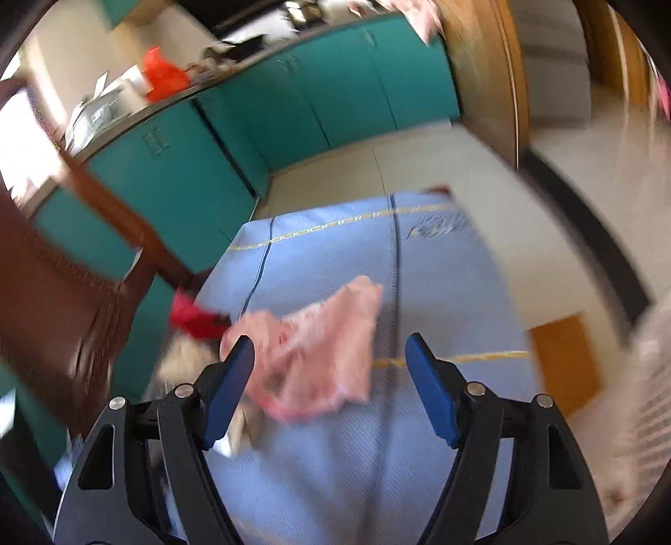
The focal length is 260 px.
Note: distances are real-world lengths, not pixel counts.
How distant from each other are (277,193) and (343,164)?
0.420 metres

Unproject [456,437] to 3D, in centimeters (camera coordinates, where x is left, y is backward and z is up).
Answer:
(-3.8, -6.0, -5.0)

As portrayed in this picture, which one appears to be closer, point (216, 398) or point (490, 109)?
point (216, 398)

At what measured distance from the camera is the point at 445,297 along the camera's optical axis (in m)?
0.189

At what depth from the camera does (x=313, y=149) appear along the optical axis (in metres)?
1.475

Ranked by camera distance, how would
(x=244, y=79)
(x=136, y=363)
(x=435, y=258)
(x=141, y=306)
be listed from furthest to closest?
(x=244, y=79) > (x=141, y=306) > (x=136, y=363) > (x=435, y=258)

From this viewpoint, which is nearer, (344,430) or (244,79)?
(344,430)

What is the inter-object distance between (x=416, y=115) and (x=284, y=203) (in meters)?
0.935

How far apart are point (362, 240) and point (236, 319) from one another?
0.158 m

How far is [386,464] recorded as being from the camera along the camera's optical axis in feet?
0.417

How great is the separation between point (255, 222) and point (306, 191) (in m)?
1.017

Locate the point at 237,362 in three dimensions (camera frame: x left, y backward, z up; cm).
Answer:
(3.8, -9.6, -3.6)

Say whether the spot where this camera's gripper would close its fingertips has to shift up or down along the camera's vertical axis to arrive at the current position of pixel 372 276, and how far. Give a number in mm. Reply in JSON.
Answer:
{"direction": "up", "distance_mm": 34}

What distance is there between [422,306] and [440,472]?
0.124 meters

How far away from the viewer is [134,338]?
0.543m

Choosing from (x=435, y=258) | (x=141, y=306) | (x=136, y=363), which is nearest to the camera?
(x=435, y=258)

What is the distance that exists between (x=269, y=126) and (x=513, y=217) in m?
1.374

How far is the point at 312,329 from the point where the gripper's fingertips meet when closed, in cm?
3.3

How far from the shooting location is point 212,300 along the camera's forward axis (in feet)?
0.985

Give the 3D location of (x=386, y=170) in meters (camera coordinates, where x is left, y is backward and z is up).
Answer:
(-0.269, -1.184, 0.505)

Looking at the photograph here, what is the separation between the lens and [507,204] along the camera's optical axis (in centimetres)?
77.1

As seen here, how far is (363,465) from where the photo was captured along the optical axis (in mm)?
132

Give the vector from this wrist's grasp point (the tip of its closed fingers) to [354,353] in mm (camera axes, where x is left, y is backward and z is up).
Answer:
(-12, -23, -12)

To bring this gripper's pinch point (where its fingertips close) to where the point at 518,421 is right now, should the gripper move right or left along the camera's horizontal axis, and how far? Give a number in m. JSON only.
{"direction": "right", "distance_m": 0.060}

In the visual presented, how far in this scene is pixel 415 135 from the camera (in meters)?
1.339

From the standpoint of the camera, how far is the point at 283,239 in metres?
0.316

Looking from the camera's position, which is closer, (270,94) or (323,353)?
(323,353)
